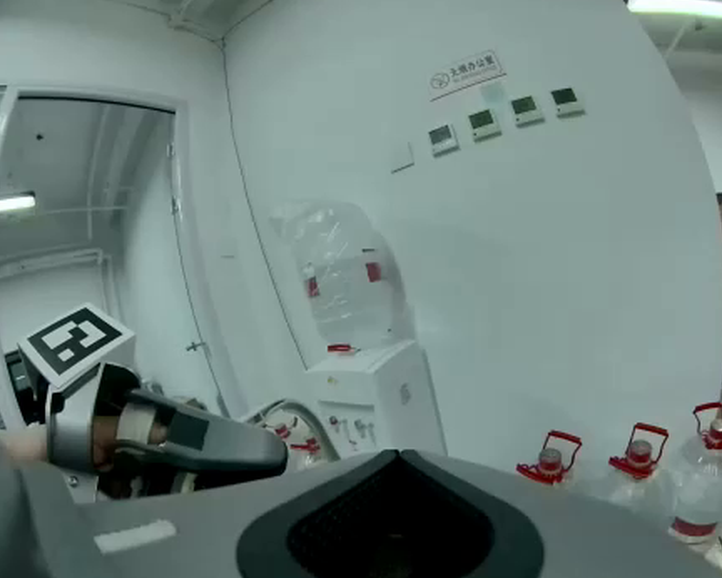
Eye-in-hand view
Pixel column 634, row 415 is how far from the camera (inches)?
roughly 16.5 in
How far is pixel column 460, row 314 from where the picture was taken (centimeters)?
roughly 73.7 cm
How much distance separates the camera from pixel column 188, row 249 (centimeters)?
roughly 112.1 cm
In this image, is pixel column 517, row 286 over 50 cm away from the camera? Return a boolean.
true
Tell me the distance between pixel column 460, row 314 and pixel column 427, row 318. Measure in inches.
roughly 4.5 in
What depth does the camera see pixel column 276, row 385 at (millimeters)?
roughly 1274 mm
